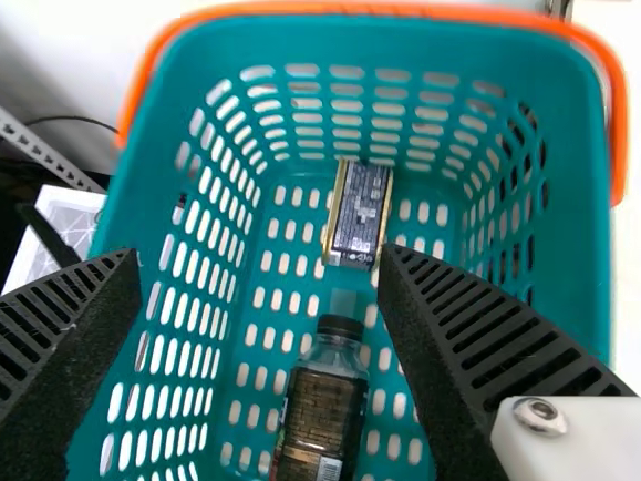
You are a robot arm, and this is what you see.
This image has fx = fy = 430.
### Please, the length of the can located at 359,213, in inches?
The longest measurement of the can located at 359,213 is around 3.8 inches.

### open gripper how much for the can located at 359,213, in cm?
The can located at 359,213 is roughly 5.0 centimetres across.

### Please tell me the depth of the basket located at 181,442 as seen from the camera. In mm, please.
From the viewpoint of this photo, the basket located at 181,442 is 352 millimetres away.

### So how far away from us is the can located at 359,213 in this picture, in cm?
Looking through the camera, the can located at 359,213 is about 38.5 centimetres away.

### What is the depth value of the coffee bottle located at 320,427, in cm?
From where the picture was taken, the coffee bottle located at 320,427 is about 32.7 centimetres away.

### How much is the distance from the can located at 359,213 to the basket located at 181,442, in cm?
As the crow flies, the can located at 359,213 to the basket located at 181,442 is 24.6 centimetres.

